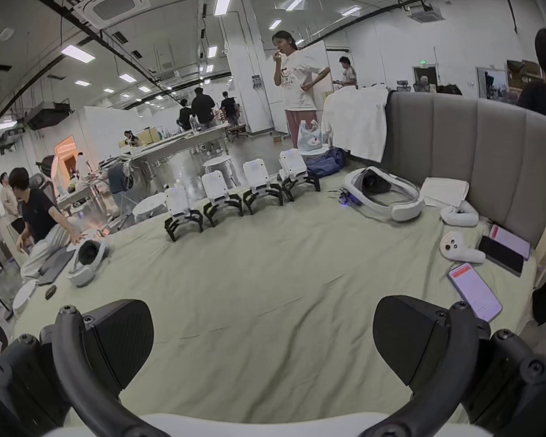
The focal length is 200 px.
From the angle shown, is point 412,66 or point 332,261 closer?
point 332,261

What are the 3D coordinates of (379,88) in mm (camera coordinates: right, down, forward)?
(427, -497, 602)

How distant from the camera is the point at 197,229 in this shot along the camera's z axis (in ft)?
2.52

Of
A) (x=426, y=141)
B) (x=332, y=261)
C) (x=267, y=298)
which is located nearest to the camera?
(x=267, y=298)

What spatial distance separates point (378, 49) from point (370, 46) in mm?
402

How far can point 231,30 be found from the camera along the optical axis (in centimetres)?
398.8

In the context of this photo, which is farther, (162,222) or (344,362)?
(162,222)

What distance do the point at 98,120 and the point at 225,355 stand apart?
313.69 inches

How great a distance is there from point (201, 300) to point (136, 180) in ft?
8.25

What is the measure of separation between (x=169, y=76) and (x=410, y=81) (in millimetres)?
8721

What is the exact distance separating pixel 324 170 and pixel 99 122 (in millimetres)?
7738

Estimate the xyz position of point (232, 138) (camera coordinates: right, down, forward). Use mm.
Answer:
(-1299, -2556, 5981)

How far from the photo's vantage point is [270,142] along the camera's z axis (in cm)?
440.7

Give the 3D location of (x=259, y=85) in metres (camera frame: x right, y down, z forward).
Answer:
(-0.370, -3.882, 4.997)

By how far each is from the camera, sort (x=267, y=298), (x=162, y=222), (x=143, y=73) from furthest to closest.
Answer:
(x=143, y=73) > (x=162, y=222) > (x=267, y=298)

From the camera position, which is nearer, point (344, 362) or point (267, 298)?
point (344, 362)

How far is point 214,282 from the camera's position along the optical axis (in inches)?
19.93

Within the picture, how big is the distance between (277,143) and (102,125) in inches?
245.61

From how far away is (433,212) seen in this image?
0.51 meters

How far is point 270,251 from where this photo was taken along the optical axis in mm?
570

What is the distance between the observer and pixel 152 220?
92.6 centimetres

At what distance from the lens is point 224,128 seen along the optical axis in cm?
214.3

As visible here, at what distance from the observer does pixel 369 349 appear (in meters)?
0.28
